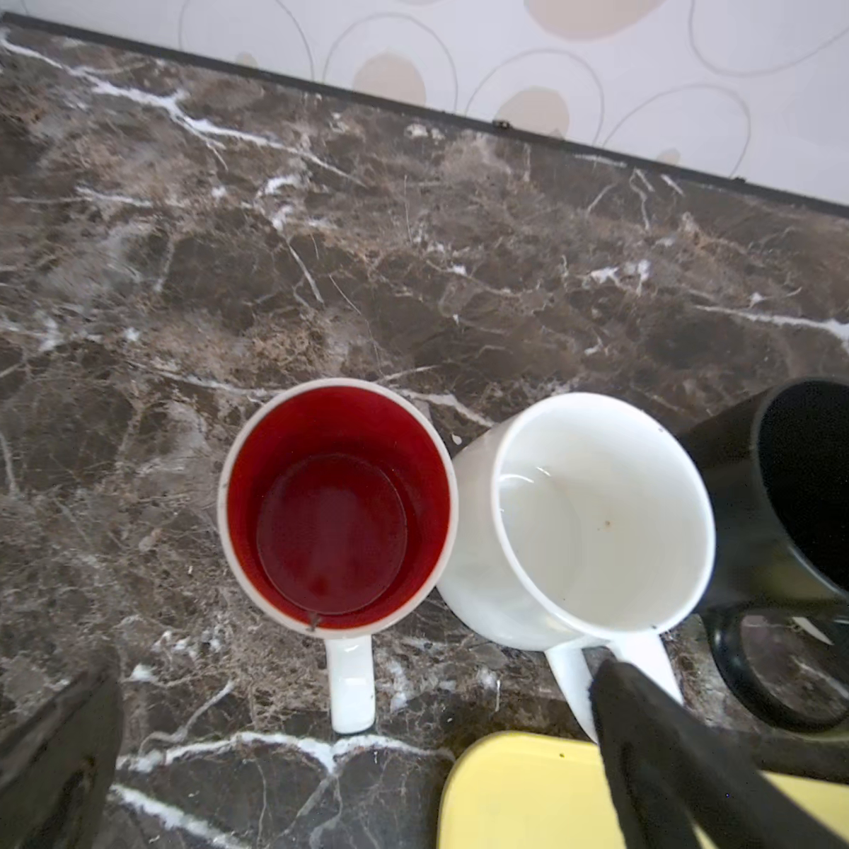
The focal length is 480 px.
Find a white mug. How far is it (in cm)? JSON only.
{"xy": [597, 515], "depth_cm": 23.8}
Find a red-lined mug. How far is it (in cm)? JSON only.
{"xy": [337, 506], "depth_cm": 23.3}
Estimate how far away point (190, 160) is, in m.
0.309
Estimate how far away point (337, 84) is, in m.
0.369
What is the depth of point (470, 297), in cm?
29.4
